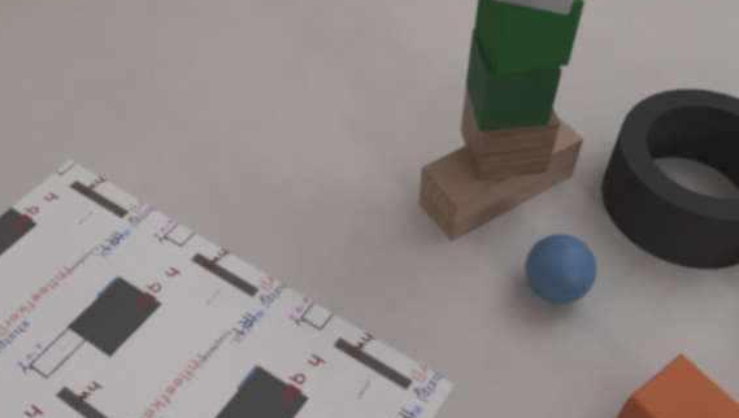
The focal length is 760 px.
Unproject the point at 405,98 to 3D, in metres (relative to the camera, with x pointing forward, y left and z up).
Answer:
(0.549, -0.026, 0.080)

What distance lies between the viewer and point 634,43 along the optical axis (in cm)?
58.7

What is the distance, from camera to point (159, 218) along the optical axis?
1.574ft

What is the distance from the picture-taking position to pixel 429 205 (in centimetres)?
47.3

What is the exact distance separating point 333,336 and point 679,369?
181mm

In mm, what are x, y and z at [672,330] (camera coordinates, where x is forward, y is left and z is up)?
(428, -171, -69)

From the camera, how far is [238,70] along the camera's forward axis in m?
0.57

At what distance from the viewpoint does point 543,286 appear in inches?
16.43

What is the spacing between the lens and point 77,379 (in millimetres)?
410

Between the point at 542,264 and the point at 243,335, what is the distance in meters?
0.17

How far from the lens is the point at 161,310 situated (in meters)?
0.44

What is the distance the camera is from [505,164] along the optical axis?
442 millimetres
